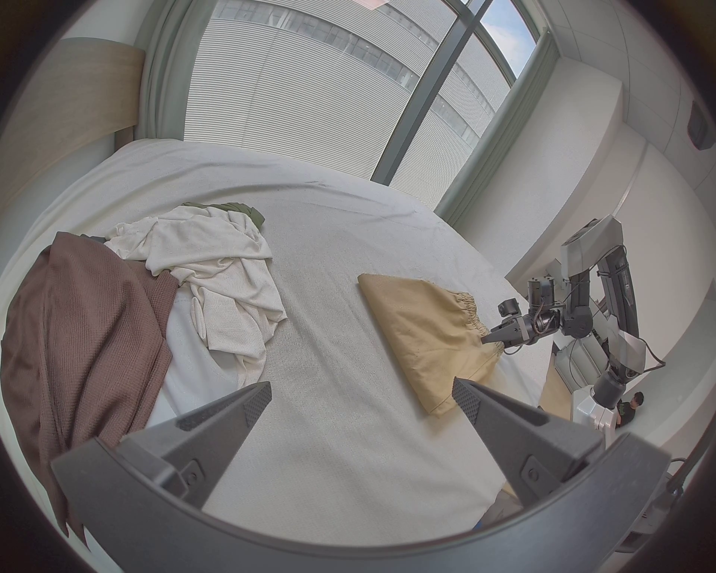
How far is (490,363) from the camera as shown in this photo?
0.911 ft

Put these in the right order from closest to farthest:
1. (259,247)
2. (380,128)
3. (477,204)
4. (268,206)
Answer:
1. (259,247)
2. (268,206)
3. (380,128)
4. (477,204)

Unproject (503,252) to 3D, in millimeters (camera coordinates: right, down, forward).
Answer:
(1421, -338, 1598)

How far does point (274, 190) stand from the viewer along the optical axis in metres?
0.496

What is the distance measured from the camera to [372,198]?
2.786ft

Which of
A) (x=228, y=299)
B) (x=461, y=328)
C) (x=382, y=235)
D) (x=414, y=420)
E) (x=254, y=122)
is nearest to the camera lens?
(x=228, y=299)

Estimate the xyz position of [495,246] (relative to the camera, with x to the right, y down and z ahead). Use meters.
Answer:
(1.362, -0.403, 1.648)

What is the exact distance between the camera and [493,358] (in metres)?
0.294

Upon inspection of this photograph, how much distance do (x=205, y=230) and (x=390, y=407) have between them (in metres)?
0.343

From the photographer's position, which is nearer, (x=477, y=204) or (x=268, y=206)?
(x=268, y=206)

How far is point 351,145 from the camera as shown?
3.706 feet

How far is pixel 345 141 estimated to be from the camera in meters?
1.093

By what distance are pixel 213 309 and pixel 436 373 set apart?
293 mm

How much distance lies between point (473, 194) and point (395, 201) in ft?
3.918

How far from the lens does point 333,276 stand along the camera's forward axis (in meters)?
0.351

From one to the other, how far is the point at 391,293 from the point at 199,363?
0.960 ft

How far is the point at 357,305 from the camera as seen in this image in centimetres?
32.6

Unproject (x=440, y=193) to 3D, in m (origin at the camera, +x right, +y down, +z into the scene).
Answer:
(0.780, -0.884, 1.638)

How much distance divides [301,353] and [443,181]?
6.162ft

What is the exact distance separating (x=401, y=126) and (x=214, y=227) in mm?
1469

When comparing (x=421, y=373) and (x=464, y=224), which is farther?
(x=464, y=224)

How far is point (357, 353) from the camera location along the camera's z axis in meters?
0.260

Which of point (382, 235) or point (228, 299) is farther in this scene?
point (382, 235)
